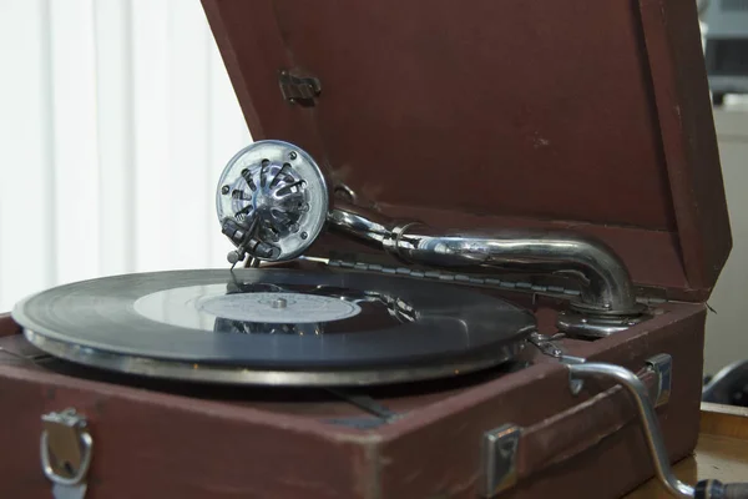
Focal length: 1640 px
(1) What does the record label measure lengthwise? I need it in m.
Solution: About 0.083 m
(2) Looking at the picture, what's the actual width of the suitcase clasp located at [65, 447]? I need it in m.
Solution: About 0.023 m
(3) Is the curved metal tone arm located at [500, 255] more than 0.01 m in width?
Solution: Yes
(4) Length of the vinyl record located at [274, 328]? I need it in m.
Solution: About 0.243 m
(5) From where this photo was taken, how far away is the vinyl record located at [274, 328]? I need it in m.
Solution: About 0.779 m
